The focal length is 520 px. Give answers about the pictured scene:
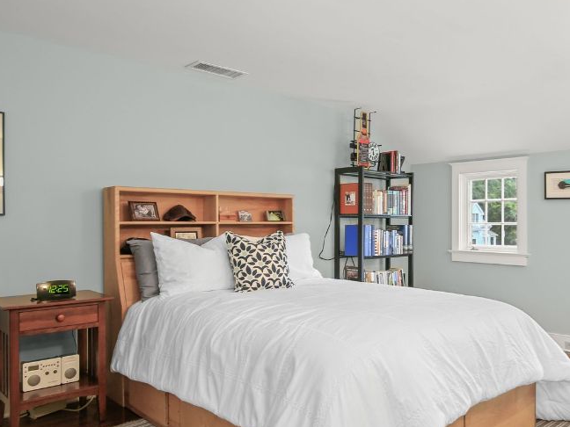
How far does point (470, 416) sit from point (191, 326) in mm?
1476

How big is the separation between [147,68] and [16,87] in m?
0.88

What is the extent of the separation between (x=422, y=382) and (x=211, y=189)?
2.81 m

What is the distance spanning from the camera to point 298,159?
4978 mm

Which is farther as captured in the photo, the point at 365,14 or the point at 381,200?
the point at 381,200

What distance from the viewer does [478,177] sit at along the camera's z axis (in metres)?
5.30

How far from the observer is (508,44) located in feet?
10.4

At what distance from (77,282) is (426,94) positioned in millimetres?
3094

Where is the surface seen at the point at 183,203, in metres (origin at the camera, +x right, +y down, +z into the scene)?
(-0.76, -0.07, 4.25)

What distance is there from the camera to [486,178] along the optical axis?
525 cm

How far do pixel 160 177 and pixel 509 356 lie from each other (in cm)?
284

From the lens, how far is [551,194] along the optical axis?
457 centimetres

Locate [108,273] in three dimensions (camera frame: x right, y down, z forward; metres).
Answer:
(-1.18, 0.42, 3.84)

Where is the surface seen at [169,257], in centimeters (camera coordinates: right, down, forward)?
(-71, 28, 346)

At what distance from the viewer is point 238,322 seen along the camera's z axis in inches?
101

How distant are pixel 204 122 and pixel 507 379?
3057 mm

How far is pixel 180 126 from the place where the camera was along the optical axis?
14.1 ft

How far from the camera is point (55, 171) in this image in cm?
372

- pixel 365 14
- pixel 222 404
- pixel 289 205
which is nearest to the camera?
pixel 222 404

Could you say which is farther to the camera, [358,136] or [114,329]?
[358,136]

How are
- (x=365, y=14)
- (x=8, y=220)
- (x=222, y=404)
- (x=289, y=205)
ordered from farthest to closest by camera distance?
(x=289, y=205)
(x=8, y=220)
(x=365, y=14)
(x=222, y=404)

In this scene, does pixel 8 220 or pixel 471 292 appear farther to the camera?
pixel 471 292

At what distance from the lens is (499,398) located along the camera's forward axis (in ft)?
8.19
